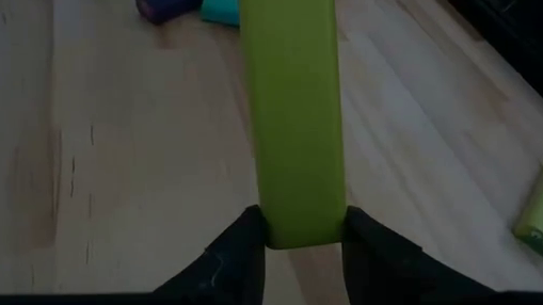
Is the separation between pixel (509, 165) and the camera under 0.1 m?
No
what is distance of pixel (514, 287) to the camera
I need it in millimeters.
192
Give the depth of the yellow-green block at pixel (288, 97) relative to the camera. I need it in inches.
3.5
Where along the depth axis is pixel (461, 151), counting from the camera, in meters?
0.249
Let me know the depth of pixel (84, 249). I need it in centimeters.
16.4
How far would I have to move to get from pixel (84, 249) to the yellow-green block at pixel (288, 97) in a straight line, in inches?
5.4
